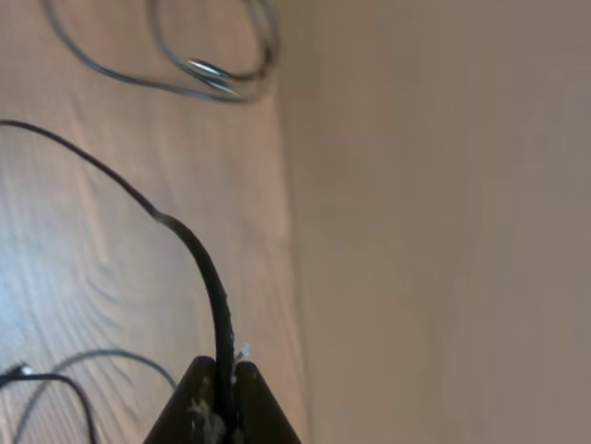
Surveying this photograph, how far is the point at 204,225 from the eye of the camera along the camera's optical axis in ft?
1.830

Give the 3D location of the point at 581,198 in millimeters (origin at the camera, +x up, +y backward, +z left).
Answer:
(19, -414, -224)

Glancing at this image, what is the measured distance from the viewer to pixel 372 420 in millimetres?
640

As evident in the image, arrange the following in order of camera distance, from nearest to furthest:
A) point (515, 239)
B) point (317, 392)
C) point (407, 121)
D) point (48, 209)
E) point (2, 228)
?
point (2, 228) < point (48, 209) < point (515, 239) < point (407, 121) < point (317, 392)

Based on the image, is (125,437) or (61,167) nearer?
(61,167)

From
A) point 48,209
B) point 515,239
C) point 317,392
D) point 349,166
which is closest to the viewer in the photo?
point 48,209

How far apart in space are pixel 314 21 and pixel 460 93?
0.638 ft

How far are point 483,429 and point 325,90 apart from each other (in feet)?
1.313

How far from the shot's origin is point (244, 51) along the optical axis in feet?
1.863

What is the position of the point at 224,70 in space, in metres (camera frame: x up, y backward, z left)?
(0.175, -0.550, 0.083)

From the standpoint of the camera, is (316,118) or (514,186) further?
(316,118)

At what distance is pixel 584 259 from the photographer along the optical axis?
1.391ft

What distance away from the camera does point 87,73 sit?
43.9cm

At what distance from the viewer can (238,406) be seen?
7.4 cm

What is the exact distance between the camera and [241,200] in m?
0.591

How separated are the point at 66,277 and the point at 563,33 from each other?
47.6 centimetres

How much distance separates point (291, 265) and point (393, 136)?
23.4cm

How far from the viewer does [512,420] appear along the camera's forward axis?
1.645 feet

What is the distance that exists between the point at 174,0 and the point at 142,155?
6.64 inches

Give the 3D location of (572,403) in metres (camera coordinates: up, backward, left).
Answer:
(-0.158, -0.459, -0.240)

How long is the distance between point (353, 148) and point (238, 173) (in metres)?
0.138

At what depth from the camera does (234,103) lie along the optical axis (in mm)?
566
